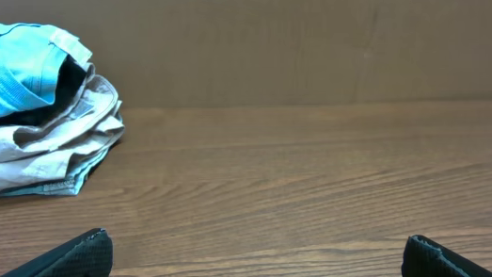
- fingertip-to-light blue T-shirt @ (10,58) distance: 15 inches.
